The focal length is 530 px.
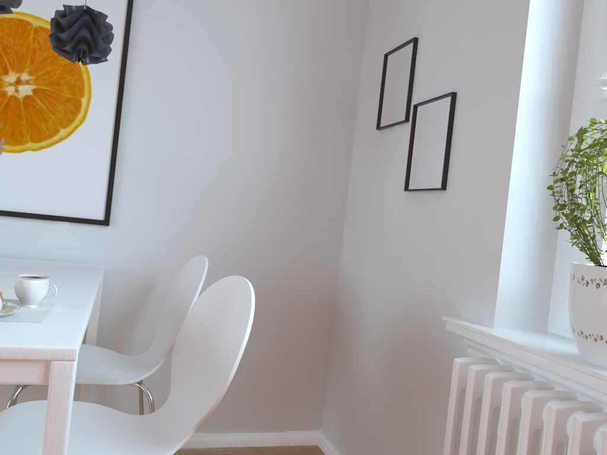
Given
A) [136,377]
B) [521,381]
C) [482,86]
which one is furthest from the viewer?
[136,377]

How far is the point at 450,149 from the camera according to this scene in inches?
67.6

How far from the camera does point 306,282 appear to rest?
8.01 ft

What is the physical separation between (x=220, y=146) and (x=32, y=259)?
891mm

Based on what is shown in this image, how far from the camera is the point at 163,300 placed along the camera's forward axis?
2.13 meters

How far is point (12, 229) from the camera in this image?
6.79 feet

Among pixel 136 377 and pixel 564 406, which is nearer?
pixel 564 406

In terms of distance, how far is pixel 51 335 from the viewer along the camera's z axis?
1000 millimetres

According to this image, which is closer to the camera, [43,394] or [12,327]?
[12,327]

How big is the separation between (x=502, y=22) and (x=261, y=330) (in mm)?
1562

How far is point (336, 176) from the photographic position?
2.47 m

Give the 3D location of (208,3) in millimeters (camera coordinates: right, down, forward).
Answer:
(-340, -942, 2264)

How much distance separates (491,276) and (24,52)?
1.88 meters

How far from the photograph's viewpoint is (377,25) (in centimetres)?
236

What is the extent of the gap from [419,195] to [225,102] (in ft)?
3.14

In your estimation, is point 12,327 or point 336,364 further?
point 336,364

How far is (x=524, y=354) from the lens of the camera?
1.24 meters

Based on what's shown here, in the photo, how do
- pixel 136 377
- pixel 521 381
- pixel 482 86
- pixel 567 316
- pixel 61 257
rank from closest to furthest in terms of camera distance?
pixel 521 381 < pixel 567 316 < pixel 482 86 < pixel 136 377 < pixel 61 257

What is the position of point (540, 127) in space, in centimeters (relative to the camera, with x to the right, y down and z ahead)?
(70, -26, 146)

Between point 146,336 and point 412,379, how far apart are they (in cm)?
112

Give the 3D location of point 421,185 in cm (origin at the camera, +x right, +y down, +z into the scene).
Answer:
(47, -13, 185)

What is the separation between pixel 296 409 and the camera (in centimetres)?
245

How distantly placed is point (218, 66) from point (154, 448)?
5.20 ft
